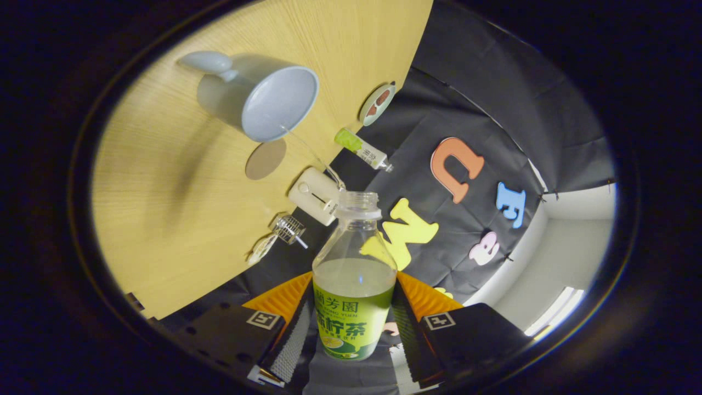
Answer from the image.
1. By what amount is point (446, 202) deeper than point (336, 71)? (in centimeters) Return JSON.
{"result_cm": 53.8}
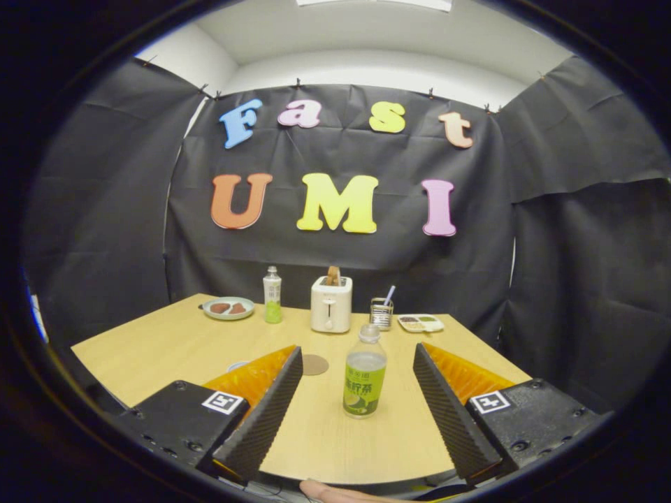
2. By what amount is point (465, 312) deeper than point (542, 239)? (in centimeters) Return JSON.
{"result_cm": 23.8}
